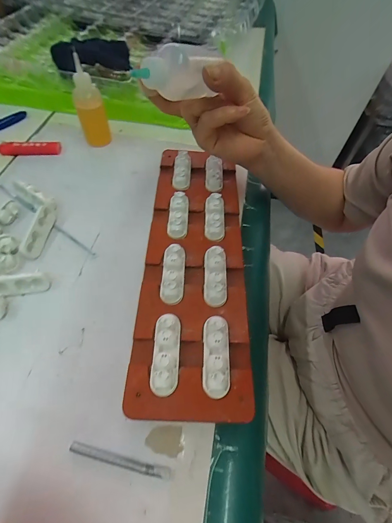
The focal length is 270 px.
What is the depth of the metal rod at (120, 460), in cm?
19.3
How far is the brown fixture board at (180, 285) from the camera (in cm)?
27.8
